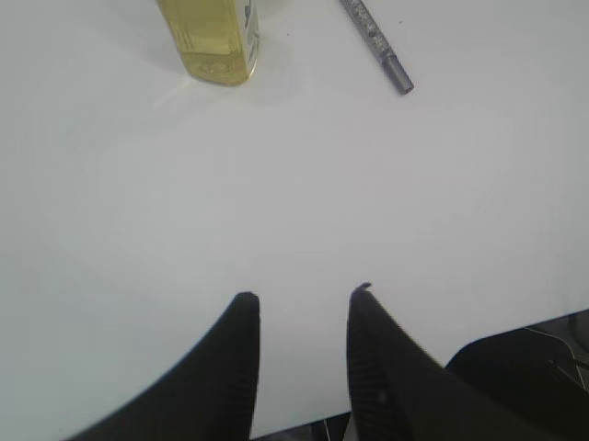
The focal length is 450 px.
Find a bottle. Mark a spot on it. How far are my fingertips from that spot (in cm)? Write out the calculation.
Where the fingertips would meet: at (303, 324), depth ≈ 12.0 cm
Bottle: at (213, 41), depth ≈ 33.2 cm
Forward = object depth − fingertip depth = 33.2 − 12.0 = 21.2 cm
Right of the fingertips ≈ -6.1 cm
Down from the fingertips ≈ -15.1 cm
Straight-line distance = √(forward² + right² + down²) = √(21.2² + (-6.1)² + (-15.1)²) = 26.7 cm
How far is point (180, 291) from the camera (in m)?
0.35
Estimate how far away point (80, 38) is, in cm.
39.8
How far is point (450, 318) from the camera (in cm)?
35.0
